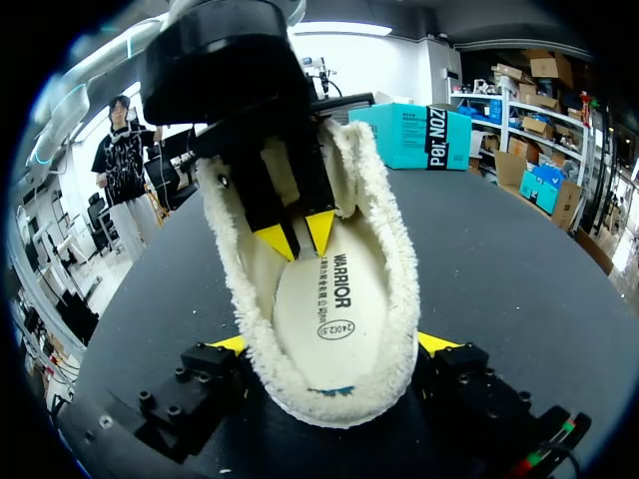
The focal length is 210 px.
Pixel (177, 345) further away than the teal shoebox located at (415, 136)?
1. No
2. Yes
1
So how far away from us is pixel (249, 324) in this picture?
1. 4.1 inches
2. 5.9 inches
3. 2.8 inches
3
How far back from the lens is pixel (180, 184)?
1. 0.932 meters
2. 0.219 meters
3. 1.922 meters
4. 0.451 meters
3
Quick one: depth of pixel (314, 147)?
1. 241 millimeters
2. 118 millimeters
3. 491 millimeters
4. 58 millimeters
2
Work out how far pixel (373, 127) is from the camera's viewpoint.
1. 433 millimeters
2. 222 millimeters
1
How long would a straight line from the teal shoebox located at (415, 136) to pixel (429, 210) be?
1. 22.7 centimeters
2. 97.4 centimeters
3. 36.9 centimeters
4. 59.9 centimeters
1
